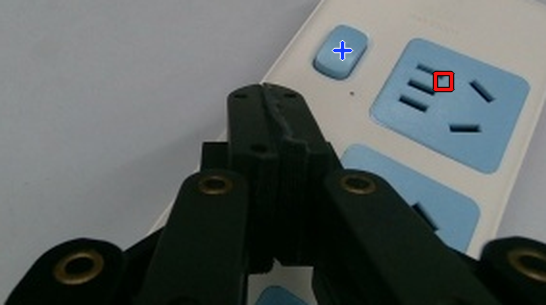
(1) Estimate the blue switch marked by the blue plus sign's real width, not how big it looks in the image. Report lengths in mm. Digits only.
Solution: 12
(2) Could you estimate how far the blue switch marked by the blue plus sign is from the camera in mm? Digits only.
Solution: 122
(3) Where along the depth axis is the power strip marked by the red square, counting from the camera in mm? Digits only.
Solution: 116
